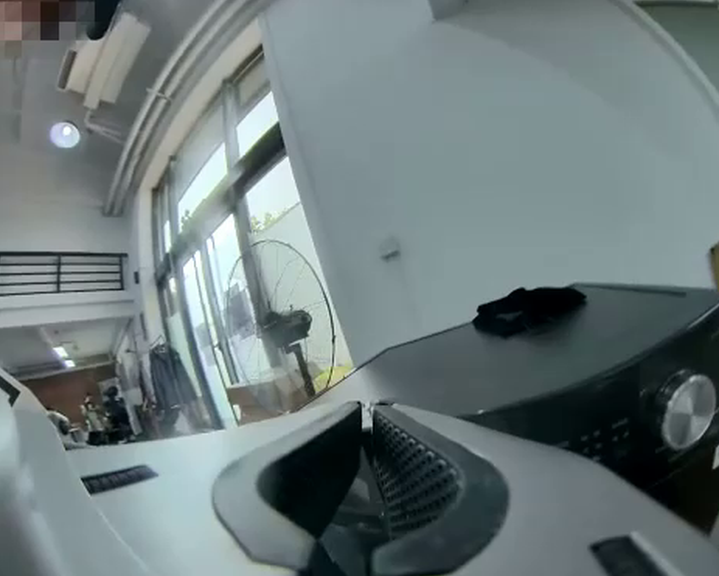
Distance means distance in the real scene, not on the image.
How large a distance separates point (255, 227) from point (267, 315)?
4.048ft

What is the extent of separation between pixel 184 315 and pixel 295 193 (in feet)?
7.424

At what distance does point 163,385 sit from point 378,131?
315.2cm

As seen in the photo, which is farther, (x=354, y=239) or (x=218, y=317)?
(x=218, y=317)

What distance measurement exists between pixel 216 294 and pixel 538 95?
2.934 meters

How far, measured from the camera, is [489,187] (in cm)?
79.9

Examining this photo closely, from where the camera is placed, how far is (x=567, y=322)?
0.261 m

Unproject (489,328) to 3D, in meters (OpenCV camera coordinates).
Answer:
(0.270, 0.084, 0.441)

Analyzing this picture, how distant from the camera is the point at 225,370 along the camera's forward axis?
2232 millimetres

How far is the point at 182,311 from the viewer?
2627 millimetres

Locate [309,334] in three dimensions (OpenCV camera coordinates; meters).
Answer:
(-0.240, 0.225, 1.106)

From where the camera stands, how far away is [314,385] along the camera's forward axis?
1034mm

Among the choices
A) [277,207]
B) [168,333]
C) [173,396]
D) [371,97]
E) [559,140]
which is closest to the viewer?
[559,140]

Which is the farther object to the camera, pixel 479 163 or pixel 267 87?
pixel 267 87

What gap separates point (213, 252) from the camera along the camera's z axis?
2.320m

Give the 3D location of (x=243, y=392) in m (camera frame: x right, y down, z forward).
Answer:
(-0.715, 0.636, 1.288)

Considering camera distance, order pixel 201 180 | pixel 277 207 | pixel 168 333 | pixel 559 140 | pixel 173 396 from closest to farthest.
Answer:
pixel 559 140, pixel 277 207, pixel 173 396, pixel 201 180, pixel 168 333

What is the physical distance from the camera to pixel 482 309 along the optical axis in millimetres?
490

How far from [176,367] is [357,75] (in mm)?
3355

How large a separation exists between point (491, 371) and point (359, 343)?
0.919 meters

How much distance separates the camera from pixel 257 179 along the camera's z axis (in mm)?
1939

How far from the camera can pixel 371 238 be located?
105.9cm

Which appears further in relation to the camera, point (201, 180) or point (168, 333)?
point (168, 333)
